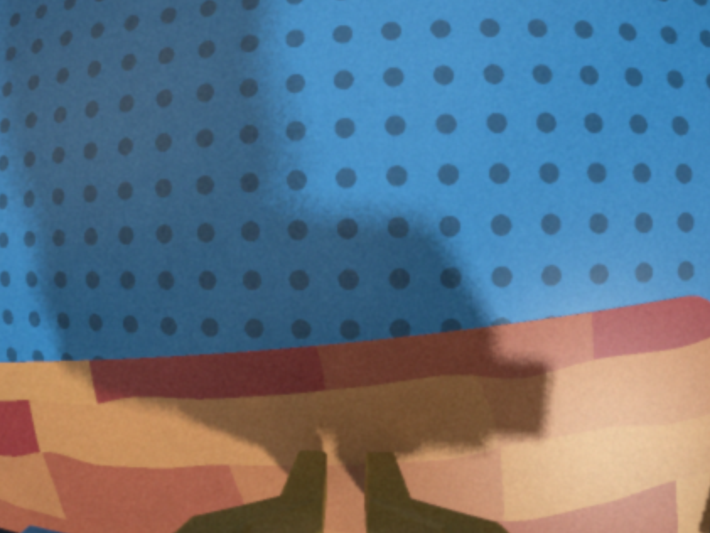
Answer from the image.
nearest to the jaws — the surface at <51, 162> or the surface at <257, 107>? The surface at <257, 107>
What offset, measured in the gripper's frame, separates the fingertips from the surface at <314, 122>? 0.3 inches left, 3.8 inches up and 0.2 inches forward
